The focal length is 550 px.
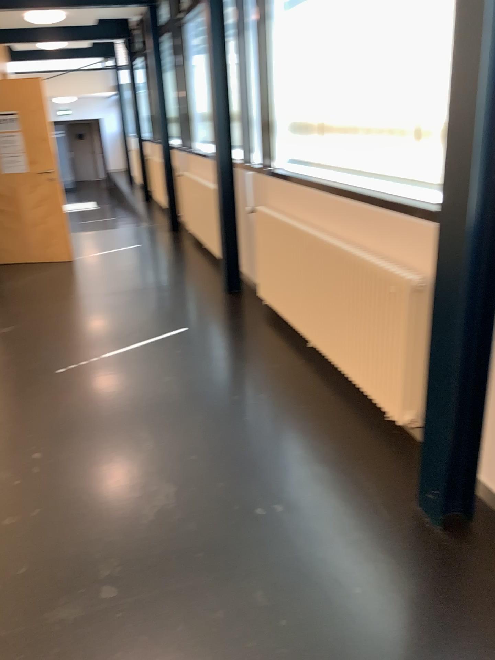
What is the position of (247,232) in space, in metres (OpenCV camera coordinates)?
(0.01, -0.82, 4.99)

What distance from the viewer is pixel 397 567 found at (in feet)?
6.46

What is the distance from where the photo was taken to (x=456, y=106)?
1709mm

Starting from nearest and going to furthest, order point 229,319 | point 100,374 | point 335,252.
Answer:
1. point 335,252
2. point 100,374
3. point 229,319

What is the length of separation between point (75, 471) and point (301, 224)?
2.19 metres

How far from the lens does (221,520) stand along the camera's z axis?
7.35 ft

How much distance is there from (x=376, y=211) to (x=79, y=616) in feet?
7.61

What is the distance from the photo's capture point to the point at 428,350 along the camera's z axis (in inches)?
94.4

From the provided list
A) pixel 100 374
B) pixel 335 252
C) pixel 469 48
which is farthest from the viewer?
pixel 100 374

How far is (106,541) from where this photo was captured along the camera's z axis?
7.11 ft

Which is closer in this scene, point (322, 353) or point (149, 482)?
point (149, 482)

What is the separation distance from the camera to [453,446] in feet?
6.76

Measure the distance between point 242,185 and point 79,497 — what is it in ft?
10.6

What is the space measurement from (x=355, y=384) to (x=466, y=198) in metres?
1.73

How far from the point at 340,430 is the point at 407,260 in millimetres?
916

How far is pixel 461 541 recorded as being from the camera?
2.07 m

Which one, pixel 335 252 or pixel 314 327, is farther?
pixel 314 327

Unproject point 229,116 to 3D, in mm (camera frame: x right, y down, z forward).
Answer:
(-145, -1767, 4703)

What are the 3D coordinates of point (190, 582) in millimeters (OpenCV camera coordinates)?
(-198, 923, 1955)

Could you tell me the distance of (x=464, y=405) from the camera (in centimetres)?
198

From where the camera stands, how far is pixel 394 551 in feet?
6.68

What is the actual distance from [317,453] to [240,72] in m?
3.30

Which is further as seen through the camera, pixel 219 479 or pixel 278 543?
pixel 219 479
